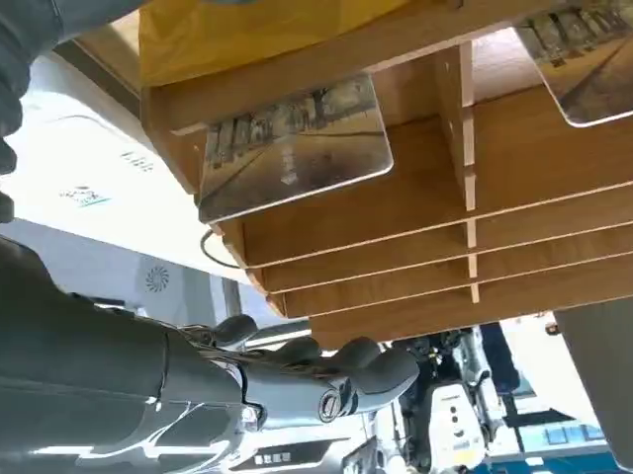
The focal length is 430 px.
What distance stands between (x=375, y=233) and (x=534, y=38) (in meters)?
0.096

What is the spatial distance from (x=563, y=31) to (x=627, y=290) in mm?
169

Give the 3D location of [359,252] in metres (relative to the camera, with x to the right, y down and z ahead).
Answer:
(0.021, 0.008, 0.214)

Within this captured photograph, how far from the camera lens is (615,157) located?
17.6cm

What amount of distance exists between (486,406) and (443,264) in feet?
7.174

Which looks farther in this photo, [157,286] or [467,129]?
[157,286]

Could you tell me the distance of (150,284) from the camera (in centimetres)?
148.6

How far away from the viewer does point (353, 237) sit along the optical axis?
193 millimetres

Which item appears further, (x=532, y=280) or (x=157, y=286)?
(x=157, y=286)

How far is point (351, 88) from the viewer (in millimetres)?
131

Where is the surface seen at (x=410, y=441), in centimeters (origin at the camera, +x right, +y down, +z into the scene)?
(43.7, 95.3, 197.9)

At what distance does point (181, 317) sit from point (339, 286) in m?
1.305

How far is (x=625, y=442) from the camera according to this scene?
0.837 ft

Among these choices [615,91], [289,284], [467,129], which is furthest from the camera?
[289,284]

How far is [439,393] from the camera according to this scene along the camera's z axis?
1960 millimetres

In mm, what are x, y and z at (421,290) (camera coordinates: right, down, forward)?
(56, 29, 227)

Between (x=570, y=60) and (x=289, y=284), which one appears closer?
(x=570, y=60)

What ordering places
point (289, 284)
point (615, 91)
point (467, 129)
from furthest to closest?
point (289, 284) → point (467, 129) → point (615, 91)

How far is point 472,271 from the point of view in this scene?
216mm

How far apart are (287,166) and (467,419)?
2.130m

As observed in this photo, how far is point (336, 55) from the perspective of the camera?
134mm

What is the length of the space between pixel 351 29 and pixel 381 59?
15 millimetres

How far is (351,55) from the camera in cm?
13.2
